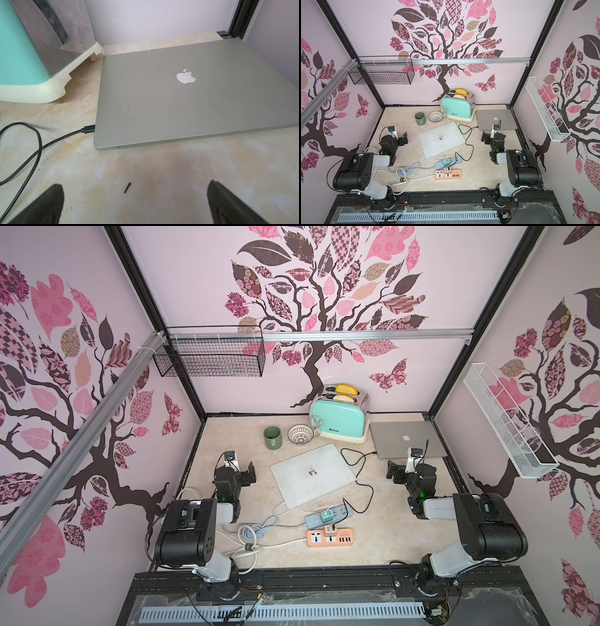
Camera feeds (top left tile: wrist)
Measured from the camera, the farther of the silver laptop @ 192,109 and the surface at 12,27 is the silver laptop @ 192,109.
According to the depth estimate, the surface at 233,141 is 8.4 in from the camera.
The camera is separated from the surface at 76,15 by 10.4 in.
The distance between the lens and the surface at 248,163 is 7.7 in.
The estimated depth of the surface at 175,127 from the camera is 8.7 in.
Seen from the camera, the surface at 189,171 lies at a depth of 7.4 in.
